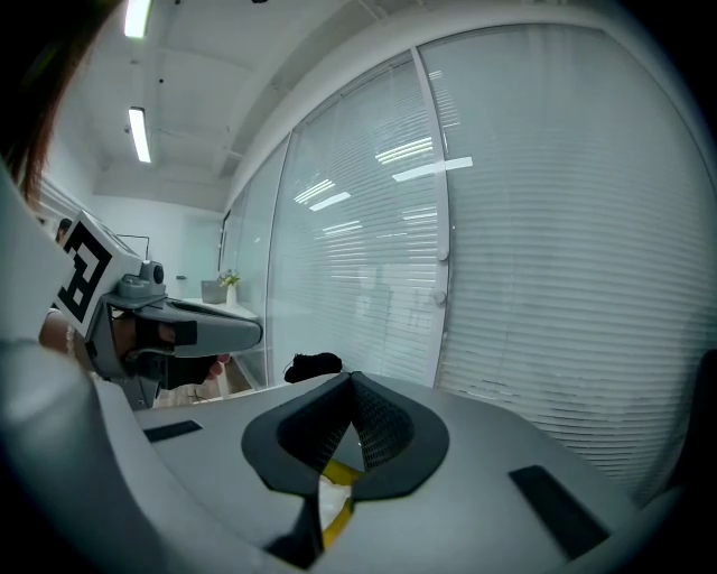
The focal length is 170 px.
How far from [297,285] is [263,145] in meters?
1.996

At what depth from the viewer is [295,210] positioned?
906 millimetres

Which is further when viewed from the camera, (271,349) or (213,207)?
(213,207)

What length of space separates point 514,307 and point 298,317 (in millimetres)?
860

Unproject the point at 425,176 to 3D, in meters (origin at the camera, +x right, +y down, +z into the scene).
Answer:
(0.203, -0.336, 0.437)

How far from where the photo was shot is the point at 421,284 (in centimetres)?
45.0

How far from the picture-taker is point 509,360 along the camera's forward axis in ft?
0.978

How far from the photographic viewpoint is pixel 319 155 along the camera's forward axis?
0.787 metres

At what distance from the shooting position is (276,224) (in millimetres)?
1058

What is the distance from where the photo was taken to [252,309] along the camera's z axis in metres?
1.296

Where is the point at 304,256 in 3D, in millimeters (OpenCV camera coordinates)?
(-270, -159, 821)

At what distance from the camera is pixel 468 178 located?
1.175ft

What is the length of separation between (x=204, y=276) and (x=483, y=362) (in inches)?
164.42

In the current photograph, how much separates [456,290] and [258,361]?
1.489 m

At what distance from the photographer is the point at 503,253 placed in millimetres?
318

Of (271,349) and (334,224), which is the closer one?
(334,224)

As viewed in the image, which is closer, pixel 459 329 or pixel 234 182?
pixel 459 329

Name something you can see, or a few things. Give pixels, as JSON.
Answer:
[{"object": "yellow sheet", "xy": [336, 470]}]
